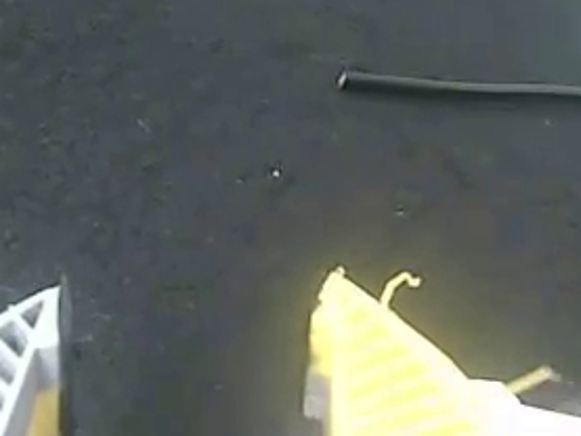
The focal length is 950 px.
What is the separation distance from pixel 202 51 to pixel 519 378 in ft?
0.359

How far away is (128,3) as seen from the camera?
0.818 feet

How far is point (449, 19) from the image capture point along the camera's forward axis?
0.911ft

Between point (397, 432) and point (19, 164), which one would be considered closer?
point (397, 432)

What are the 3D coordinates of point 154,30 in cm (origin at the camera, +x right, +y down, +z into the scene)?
(-3.6, -4.9, 24.7)

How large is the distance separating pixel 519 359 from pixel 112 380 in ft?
0.300

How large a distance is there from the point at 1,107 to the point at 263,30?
0.248ft

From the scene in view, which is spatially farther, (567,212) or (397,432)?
(567,212)

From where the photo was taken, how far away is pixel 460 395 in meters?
0.098

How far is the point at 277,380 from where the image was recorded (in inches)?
8.11

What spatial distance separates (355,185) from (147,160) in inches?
2.03

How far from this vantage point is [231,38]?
0.829 ft

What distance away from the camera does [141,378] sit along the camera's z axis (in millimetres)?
198

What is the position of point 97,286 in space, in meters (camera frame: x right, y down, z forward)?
(-0.042, 0.015, 0.205)

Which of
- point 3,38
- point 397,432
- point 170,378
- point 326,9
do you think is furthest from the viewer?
point 326,9

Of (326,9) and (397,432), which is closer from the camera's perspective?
(397,432)

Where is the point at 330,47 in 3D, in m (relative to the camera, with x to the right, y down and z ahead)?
(0.011, -0.046, 0.260)

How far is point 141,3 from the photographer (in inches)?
9.87

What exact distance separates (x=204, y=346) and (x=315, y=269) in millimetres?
33

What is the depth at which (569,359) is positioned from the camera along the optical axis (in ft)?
0.751

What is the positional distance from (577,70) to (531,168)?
0.138 ft

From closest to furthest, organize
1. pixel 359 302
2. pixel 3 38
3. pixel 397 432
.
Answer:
1. pixel 397 432
2. pixel 359 302
3. pixel 3 38

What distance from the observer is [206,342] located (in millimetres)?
206
